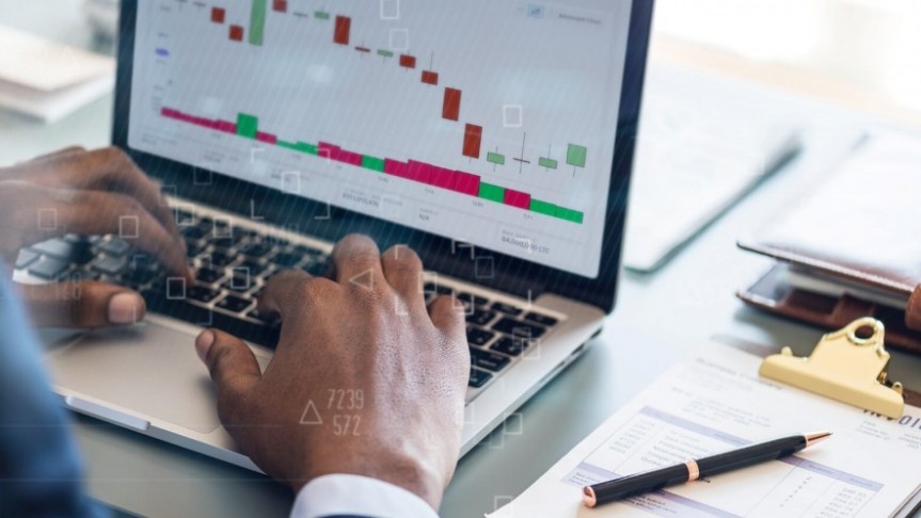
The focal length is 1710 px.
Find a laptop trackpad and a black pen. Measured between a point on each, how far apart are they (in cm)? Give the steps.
Laptop trackpad: pixel (140, 374), depth ~ 83.1 cm
Black pen: pixel (698, 468), depth ~ 77.1 cm
Difference across the image ~ 26.5 cm
Depth difference = 83.1 - 77.1 = 6.0 cm
Straight-line distance = sqrt(difference across the image**2 + depth difference**2) = sqrt(26.5**2 + 6.0**2) = 27.2 cm
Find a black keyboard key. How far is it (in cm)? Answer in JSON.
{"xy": [211, 319], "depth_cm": 87.5}
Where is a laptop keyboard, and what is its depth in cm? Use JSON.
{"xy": [245, 279], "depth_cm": 90.8}
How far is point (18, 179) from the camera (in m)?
0.909
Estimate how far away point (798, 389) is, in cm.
85.0
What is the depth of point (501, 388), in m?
0.826
